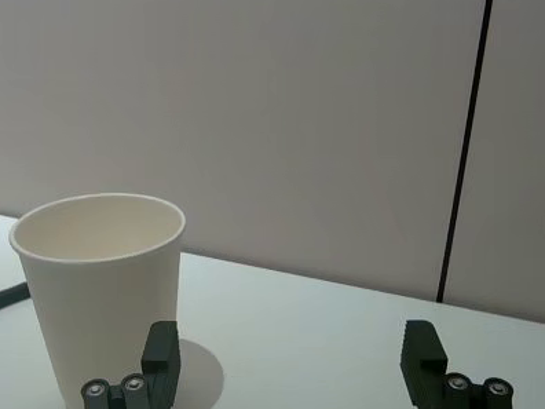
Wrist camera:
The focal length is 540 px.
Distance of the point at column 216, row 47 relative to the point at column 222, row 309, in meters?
0.203 m

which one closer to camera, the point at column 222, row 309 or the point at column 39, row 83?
the point at column 222, row 309

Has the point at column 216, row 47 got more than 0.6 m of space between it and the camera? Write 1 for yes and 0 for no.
0

